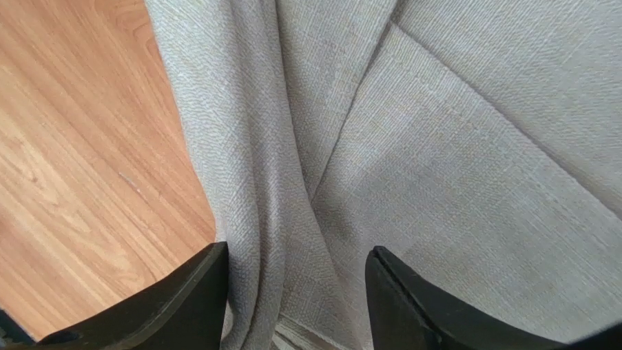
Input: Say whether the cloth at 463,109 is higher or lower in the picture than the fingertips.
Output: higher
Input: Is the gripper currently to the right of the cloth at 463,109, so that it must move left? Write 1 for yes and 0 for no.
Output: 0
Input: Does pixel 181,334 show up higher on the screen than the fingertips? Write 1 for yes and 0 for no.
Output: 0
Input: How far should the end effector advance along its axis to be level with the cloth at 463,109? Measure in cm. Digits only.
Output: 3
